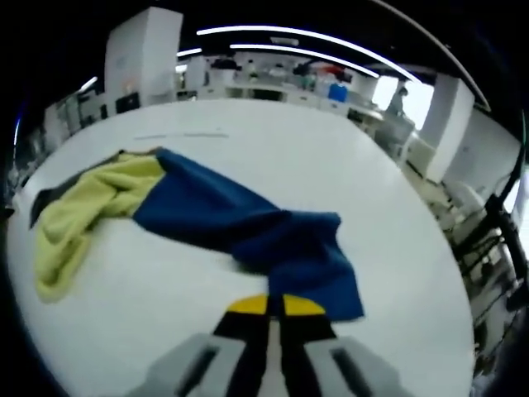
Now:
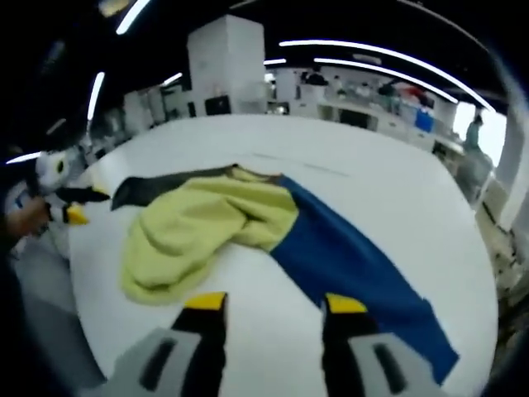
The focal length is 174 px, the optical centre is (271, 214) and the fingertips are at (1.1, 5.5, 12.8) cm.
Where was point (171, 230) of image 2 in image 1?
[56, 220]
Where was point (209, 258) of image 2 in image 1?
[82, 236]
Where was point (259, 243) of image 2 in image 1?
[124, 210]
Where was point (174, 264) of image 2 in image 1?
[57, 249]
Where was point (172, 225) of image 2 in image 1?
[57, 215]
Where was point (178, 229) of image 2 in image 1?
[60, 217]
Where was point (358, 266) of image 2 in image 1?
[224, 211]
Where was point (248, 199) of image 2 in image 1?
[118, 173]
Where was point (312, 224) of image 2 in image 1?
[181, 183]
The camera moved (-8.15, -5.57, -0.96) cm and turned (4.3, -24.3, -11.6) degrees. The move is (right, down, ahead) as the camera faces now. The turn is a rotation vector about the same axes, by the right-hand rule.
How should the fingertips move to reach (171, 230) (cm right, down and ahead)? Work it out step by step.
In image 1: (56, 220)
Lens distortion: too large to triangulate
Depth by eye ≈ 20.2 cm
Right of the camera ≈ -13.1 cm
Down from the camera ≈ 2.0 cm
From the fingertips = (right, down, depth) - fingertips = (-13.1, 2.0, 20.2) - (1.1, 5.5, 12.8) = (-14.2, -3.5, 7.4) cm
Between the fingers? no
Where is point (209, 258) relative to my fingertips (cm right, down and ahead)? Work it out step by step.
In image 1: (82, 236)
Lens distortion: too large to triangulate
Depth by eye ≈ 21.2 cm
Right of the camera ≈ -8.1 cm
Down from the camera ≈ 5.8 cm
From the fingertips = (right, down, depth) - fingertips = (-8.1, 5.8, 21.2) - (1.1, 5.5, 12.8) = (-9.2, 0.3, 8.4) cm
Between the fingers? no
